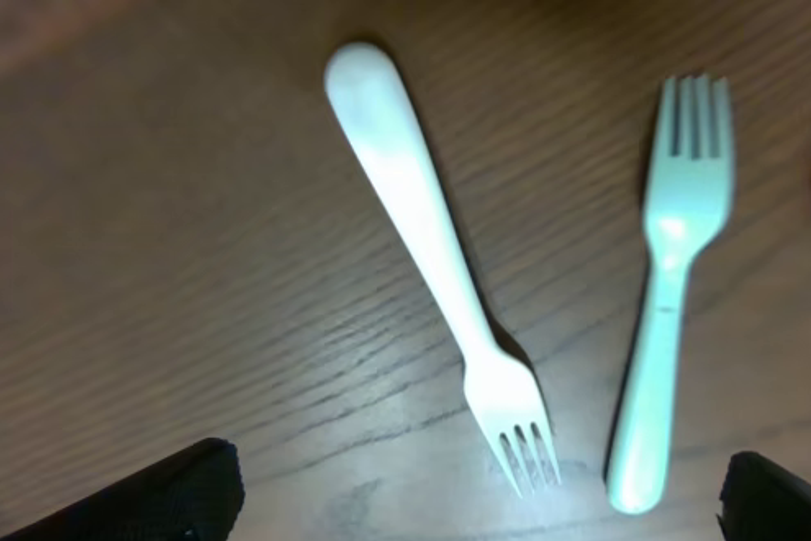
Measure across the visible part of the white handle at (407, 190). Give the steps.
True size ≈ 10.3 cm
Endpoints: (345, 46), (477, 348)
Apparent size = √((477 − 345)² + (348 − 46)²) = 330 px
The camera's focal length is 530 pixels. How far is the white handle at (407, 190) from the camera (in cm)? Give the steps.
Distance from the camera = focal length × true size / apparent size = 530 × 10.3 / 330 = 16.5 cm
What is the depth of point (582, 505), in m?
0.214
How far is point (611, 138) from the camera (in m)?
0.167
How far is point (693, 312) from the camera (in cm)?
18.6
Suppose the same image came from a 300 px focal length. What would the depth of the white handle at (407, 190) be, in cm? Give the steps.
Distance from the camera = focal length × true size / apparent size = 300 × 10.3 / 330 = 9.4 cm
